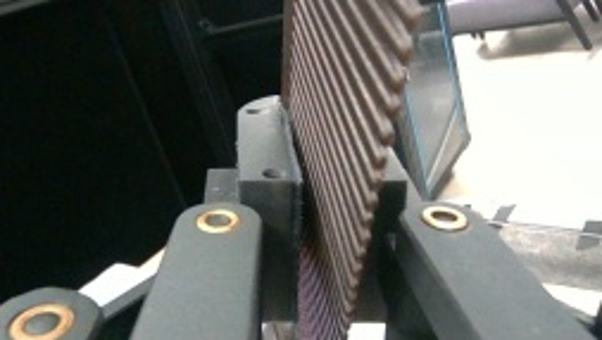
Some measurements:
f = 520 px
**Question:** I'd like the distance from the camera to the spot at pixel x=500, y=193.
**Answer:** 1894 mm.

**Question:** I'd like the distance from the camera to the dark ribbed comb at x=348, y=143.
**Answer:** 73 mm.

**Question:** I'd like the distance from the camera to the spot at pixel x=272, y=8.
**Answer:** 1287 mm.

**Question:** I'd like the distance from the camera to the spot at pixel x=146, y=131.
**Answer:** 1372 mm.

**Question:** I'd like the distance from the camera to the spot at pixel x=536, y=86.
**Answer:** 2695 mm.

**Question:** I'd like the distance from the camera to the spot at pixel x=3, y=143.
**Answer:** 1101 mm.

